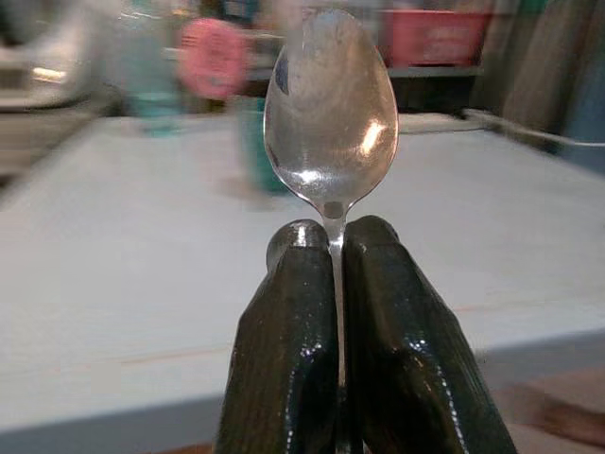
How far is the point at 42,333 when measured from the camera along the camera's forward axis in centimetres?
23.4

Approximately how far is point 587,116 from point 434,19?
0.397 meters

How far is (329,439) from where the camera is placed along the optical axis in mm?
61

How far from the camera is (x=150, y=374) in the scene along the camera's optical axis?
0.209 metres

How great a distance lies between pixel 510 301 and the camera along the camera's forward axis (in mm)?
268

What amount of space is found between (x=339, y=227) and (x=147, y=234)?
281 mm

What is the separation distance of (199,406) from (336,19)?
190 mm

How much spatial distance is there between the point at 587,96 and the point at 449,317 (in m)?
0.991

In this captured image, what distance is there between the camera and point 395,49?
88.2cm

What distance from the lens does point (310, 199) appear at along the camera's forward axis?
4.57 inches

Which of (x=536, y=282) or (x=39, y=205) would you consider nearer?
(x=536, y=282)

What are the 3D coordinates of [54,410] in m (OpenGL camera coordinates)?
(-0.121, -0.093, -0.188)

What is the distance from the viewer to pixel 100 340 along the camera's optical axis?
22.9 centimetres

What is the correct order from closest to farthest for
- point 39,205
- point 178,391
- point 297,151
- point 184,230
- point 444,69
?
point 297,151 < point 178,391 < point 184,230 < point 39,205 < point 444,69

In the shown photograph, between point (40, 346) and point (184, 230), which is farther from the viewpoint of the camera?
point (184, 230)

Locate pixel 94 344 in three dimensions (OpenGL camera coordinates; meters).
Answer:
(-0.122, -0.073, -0.226)

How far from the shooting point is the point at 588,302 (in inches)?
10.58

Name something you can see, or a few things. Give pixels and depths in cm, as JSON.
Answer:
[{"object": "spoon", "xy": [329, 105], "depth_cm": 11.7}]
